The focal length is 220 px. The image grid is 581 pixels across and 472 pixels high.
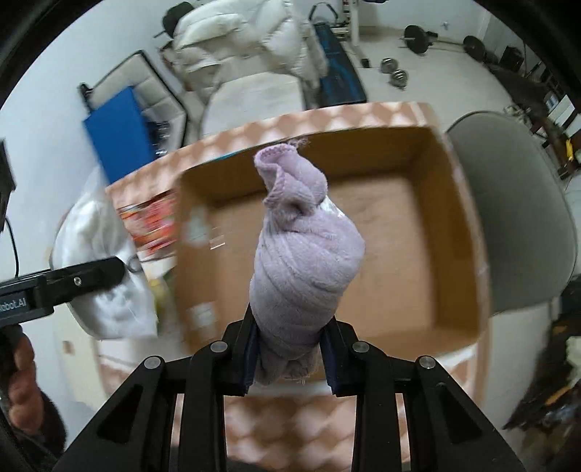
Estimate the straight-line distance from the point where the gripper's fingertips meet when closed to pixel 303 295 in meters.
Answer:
0.057

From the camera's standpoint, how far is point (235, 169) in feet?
0.938

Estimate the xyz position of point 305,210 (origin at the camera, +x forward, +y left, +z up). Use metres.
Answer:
(0.077, -0.006, 0.013)

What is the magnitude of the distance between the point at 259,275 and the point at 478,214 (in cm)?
40.9

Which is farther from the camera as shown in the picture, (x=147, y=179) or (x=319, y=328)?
(x=147, y=179)

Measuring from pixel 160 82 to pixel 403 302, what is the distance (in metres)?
1.085

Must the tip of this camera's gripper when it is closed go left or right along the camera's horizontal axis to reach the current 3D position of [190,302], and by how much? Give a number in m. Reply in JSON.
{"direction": "left", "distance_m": 0.128}

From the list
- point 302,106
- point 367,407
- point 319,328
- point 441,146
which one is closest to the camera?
point 367,407

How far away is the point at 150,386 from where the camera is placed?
5.1 centimetres

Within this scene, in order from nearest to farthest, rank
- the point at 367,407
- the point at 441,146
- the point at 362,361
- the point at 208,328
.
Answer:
1. the point at 367,407
2. the point at 362,361
3. the point at 441,146
4. the point at 208,328

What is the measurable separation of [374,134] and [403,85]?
137.1cm

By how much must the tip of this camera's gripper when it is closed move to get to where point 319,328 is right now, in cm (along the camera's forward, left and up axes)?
(-3.9, -1.2, 0.2)

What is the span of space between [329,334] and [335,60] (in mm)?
1538

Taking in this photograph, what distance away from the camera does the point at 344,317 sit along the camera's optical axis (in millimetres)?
296

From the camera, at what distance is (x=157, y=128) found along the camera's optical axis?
0.814 meters

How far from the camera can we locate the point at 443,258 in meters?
0.238

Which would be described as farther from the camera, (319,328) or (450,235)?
(450,235)

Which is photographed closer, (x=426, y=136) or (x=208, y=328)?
(x=426, y=136)

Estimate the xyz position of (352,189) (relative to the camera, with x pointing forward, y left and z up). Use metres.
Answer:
(0.320, -0.096, 0.085)

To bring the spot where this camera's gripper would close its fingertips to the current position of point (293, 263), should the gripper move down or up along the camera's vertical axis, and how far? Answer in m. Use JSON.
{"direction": "up", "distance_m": 0.031}

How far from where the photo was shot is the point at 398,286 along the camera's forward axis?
0.291 meters

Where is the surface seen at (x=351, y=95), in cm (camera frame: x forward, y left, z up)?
(101.4, -34.9, 84.3)

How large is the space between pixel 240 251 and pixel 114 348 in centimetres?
40.8

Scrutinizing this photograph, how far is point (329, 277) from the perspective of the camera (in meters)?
0.074

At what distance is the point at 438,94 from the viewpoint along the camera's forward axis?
3.320 feet

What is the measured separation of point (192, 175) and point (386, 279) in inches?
12.16

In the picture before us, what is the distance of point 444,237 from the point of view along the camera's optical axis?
9.11 inches
